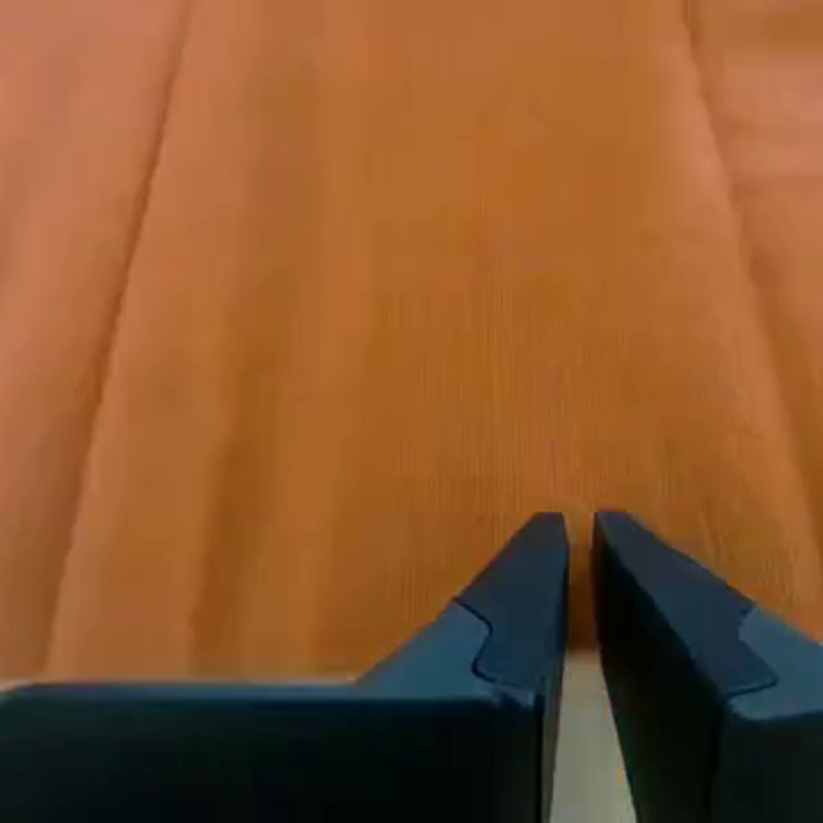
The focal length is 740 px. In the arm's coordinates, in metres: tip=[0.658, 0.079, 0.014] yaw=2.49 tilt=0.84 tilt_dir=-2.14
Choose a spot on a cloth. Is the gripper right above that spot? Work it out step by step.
Cloth: pixel (282, 286)
Spot straight below the gripper: (582, 558)
Error right in the picture ≈ -0.053 m
Error up in the picture ≈ 0.051 m
Picture right, in the arm's axes = (cos(yaw), sin(yaw)) = (cos(2.49), sin(2.49)) = (-0.795, 0.606)
Picture up, in the arm's axes = (-sin(yaw), cos(yaw)) = (-0.606, -0.795)
Move = error right · picture right + error up · picture up = -0.053 · (-0.795, 0.606) + 0.051 · (-0.606, -0.795) = (0.011, -0.073) m
New position = tip + move = (0.658, 0.079) + (0.011, -0.073) = (0.669, 0.006) m
Distance to move = √(0.011² + (-0.073)²) = 0.074 m
Lined up (within 0.02 m)? 0.074 ≥ 0.02, so no
